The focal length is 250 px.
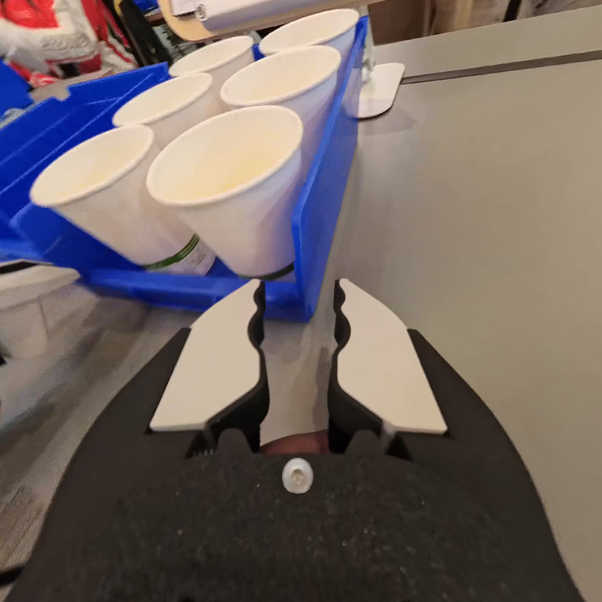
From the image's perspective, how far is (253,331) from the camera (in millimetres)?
94

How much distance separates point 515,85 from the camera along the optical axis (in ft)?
0.998

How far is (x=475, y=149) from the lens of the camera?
0.854ft

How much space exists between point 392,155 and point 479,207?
0.119 meters

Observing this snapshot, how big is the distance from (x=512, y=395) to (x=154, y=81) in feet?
1.592

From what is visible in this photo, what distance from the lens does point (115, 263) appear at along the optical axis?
0.235m

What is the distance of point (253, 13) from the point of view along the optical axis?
0.269 metres

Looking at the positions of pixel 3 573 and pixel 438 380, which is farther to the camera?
pixel 3 573

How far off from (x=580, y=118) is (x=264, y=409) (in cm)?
39.6

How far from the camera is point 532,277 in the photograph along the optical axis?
176 millimetres

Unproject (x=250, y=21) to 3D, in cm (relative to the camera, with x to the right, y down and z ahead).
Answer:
(-5.5, -30.9, 27.9)

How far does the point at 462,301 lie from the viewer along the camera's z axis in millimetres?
178

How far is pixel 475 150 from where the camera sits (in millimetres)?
260

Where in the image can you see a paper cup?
(224,189)

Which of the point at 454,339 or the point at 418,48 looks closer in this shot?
the point at 454,339

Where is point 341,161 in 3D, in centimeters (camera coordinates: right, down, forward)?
(3.5, -11.8, 21.4)

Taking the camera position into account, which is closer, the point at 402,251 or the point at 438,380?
the point at 438,380

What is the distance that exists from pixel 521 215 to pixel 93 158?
0.340 m
